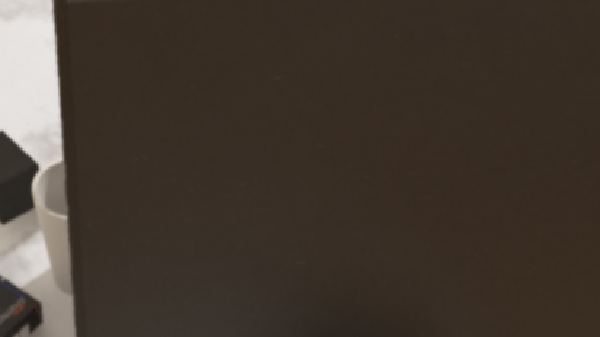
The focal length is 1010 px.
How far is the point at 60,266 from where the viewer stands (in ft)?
2.71

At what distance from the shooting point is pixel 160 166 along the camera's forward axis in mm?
445

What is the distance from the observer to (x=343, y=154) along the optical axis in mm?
466

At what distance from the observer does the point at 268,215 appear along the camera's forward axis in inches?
19.06
